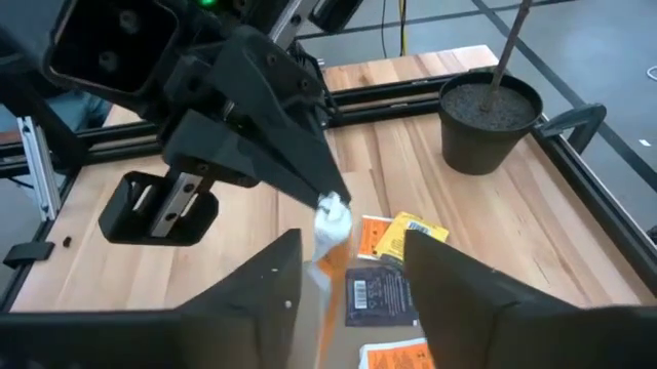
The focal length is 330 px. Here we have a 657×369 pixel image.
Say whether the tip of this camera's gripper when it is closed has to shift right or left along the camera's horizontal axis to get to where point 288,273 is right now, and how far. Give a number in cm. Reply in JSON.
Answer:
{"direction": "left", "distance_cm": 1.9}

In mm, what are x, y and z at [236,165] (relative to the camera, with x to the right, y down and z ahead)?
(-38, -9, 144)

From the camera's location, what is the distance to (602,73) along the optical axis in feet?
6.151

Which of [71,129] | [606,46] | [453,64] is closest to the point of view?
[71,129]

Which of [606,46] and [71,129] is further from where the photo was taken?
[606,46]

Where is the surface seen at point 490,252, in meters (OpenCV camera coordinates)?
(0.192, 0.077, 0.386)

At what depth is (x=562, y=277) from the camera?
0.359m

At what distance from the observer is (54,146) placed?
513mm

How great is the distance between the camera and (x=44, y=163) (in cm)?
48.7

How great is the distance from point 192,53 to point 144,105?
3.2 centimetres

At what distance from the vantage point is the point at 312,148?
0.129m

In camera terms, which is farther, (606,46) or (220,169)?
(606,46)

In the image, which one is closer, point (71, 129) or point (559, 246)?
point (559, 246)

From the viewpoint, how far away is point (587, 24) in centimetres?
222.9

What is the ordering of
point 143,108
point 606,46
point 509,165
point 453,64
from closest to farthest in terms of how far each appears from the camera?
point 143,108 < point 509,165 < point 453,64 < point 606,46

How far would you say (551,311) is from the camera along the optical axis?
0.057m

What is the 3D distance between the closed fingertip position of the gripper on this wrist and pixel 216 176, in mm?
90

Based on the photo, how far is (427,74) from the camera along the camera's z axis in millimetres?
620

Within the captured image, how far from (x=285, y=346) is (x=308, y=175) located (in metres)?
0.064

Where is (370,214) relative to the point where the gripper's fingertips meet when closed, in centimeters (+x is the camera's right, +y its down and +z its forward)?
(4.8, 1.9, 32.8)

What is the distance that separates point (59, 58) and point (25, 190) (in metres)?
0.571

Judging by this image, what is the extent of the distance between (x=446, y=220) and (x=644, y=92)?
82.37 inches

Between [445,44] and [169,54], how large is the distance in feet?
7.985

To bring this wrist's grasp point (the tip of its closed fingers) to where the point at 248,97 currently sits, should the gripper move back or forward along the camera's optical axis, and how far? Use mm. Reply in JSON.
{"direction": "forward", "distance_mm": 26}

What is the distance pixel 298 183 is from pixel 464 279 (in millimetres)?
75

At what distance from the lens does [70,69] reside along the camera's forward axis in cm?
12.5

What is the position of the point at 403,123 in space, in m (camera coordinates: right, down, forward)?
(0.128, -0.103, 0.543)
